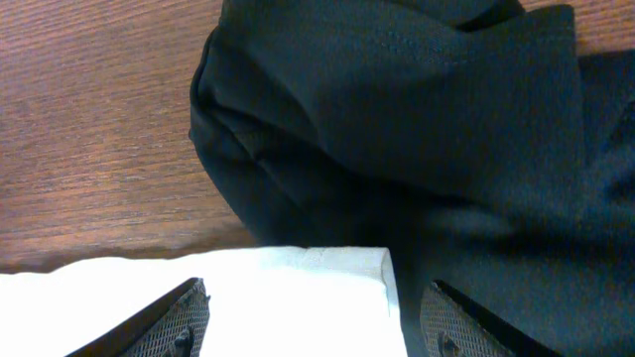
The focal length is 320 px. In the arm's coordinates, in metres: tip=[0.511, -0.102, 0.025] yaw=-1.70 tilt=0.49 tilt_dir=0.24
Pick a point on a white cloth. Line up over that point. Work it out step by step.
White cloth: at (303, 301)
Where the gripper would land: (323, 279)
Error right in the picture ≈ -0.008 m
Error up in the picture ≈ -0.009 m
Picture right, in the arm's axes = (cos(yaw), sin(yaw)) = (cos(-1.70), sin(-1.70)) = (-0.129, -0.992)
Picture up, in the arm's axes = (-sin(yaw), cos(yaw)) = (0.992, -0.129)
Move = error right · picture right + error up · picture up = -0.008 · (-0.129, -0.992) + (-0.009) · (0.992, -0.129) = (-0.008, 0.009) m
New position = tip + move = (0.511, -0.102) + (-0.008, 0.009) = (0.503, -0.093) m
Length of the move = √((-0.008)² + 0.009²) = 0.012 m
Lined up already (within 0.02 m)? 0.012 < 0.02, so yes
